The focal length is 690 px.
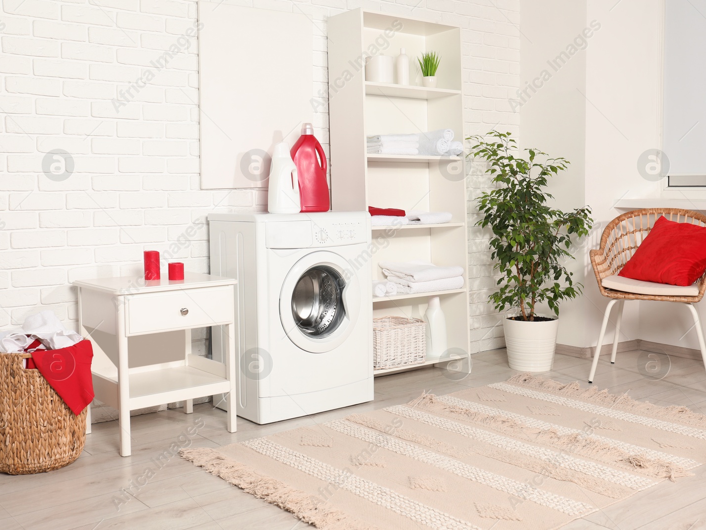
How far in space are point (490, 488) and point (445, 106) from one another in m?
2.16

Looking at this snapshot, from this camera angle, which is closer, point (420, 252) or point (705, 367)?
point (705, 367)

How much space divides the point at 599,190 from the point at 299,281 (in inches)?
76.8

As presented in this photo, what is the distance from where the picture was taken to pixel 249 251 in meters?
2.78

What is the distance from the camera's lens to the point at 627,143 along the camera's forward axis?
13.2ft

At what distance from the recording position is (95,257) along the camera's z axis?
9.29 feet

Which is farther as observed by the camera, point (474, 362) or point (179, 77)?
point (474, 362)

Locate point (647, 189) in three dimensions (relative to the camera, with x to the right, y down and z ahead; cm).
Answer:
(175, -45, 411)

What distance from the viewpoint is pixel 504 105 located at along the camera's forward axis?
13.7 feet

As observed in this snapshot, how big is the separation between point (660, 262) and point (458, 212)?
100cm

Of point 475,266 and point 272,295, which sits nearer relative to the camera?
point 272,295

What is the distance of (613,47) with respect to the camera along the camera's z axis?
3.91 metres

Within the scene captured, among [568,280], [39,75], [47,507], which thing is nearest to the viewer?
[47,507]

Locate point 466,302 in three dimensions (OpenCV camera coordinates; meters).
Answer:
(0.59, 0.19, 3.59)

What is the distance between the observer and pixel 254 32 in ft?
10.4

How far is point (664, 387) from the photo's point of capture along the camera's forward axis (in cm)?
328

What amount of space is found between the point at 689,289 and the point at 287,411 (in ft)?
6.14

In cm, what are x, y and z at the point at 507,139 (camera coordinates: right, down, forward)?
(90, -73, 402)

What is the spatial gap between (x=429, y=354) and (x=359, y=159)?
3.64 feet

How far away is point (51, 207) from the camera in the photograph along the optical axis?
2.71 metres

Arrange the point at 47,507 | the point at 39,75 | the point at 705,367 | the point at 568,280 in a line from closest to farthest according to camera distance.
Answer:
the point at 47,507
the point at 39,75
the point at 705,367
the point at 568,280

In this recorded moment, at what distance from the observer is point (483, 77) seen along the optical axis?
4.06 metres

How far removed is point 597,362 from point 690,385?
0.44 meters
